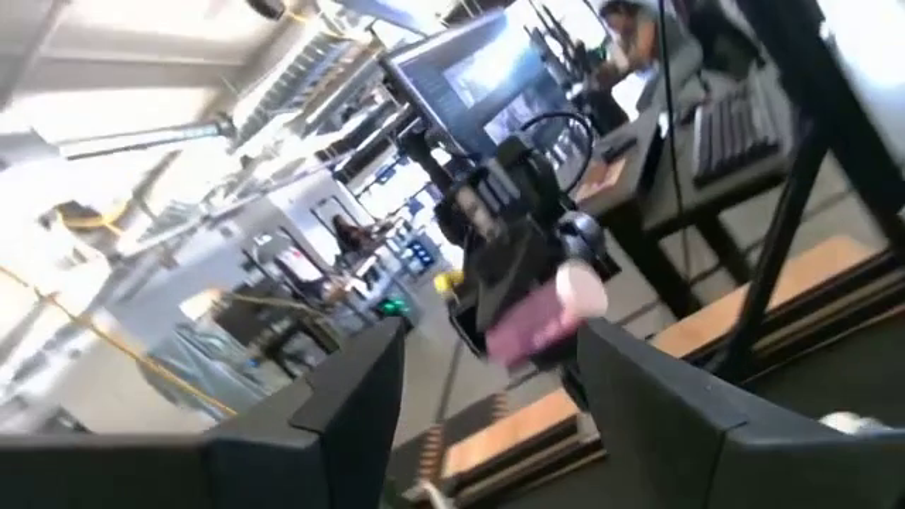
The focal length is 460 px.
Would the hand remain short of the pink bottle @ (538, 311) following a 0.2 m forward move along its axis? No
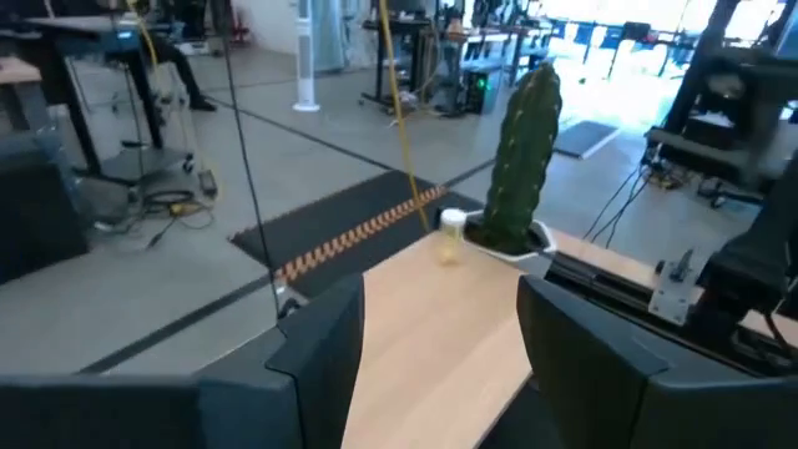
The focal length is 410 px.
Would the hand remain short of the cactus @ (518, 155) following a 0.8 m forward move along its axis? No
